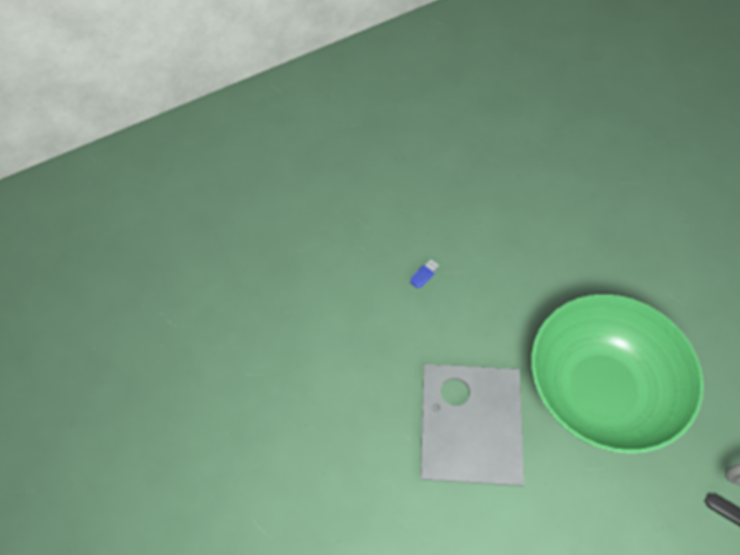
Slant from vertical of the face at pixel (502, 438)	90 deg
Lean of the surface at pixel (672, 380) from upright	41 deg
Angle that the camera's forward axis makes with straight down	28 deg
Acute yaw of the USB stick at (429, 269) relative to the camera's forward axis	44 deg
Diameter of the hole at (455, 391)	3.3cm
